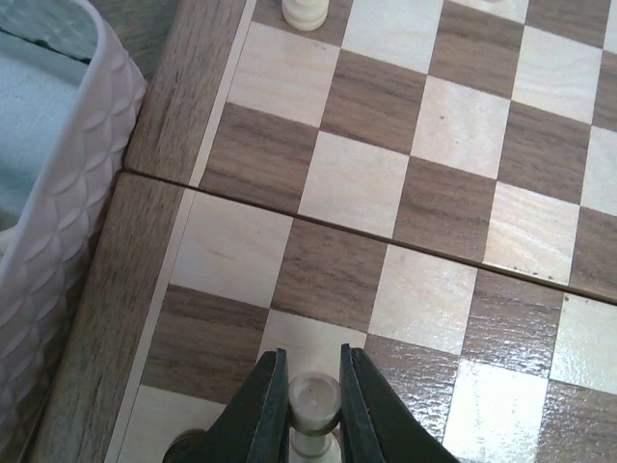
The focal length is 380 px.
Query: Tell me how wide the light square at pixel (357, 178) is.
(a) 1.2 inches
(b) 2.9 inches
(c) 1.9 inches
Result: a
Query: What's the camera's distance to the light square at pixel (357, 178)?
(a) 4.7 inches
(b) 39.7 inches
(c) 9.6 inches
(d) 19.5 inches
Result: a
